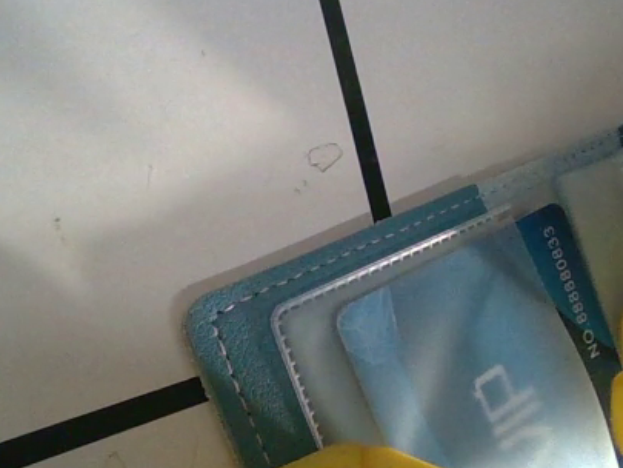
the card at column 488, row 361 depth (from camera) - 10.1 centimetres
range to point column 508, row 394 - 10.2 centimetres
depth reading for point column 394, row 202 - 10.6 centimetres
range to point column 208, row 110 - 9.4 centimetres
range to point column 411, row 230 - 10.3 centimetres
